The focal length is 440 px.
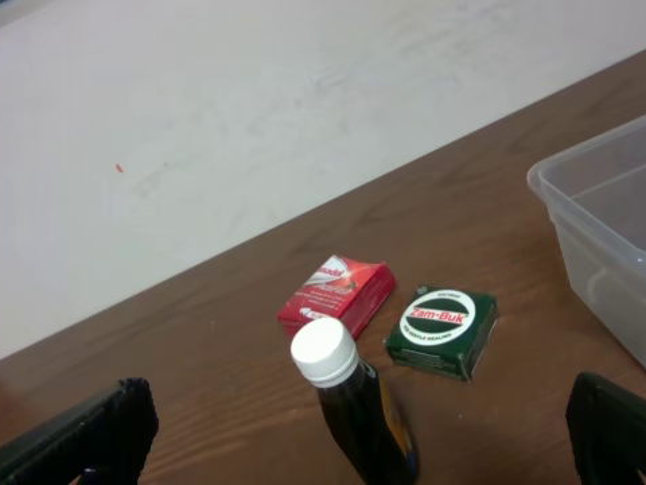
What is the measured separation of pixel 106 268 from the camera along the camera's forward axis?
66.4 cm

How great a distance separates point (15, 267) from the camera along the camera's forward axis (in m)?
0.651

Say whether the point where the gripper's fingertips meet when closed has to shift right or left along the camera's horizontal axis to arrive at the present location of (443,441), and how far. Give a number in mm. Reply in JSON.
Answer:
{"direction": "right", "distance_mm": 70}

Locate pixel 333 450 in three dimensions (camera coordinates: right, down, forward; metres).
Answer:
(0.007, 0.141, 0.296)

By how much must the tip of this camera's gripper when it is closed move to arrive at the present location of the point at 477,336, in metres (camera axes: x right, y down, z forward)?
(0.101, 0.030, 0.198)

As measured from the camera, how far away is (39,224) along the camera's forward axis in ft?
2.053

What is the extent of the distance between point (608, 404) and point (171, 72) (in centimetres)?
58.8

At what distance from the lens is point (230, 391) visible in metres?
0.395

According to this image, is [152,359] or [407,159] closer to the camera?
[152,359]

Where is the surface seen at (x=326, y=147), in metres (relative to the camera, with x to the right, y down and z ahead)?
(0.006, -0.133, 0.612)

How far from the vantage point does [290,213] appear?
0.650 m

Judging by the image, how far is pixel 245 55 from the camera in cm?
55.4

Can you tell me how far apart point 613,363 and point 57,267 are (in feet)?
2.271

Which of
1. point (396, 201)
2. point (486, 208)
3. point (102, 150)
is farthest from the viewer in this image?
point (102, 150)

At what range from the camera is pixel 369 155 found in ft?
2.042

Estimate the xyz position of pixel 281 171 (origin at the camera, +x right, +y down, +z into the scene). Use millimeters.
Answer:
(-57, -100, 623)

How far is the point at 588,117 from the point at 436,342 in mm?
388

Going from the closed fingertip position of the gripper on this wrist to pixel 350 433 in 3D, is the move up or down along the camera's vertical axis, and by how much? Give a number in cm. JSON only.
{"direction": "down", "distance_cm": 6.3}

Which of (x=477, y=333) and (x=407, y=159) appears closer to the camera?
(x=477, y=333)

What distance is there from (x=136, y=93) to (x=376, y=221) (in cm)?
34.2

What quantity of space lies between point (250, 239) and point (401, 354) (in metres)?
0.387

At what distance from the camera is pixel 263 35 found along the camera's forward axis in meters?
0.546

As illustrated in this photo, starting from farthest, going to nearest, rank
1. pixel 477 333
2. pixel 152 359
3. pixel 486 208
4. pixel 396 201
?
pixel 396 201, pixel 152 359, pixel 486 208, pixel 477 333

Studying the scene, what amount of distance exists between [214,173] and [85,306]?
29.7 centimetres

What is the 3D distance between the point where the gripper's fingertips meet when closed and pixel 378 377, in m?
0.148

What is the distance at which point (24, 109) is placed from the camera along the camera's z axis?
562mm

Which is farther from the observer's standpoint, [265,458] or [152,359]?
[152,359]
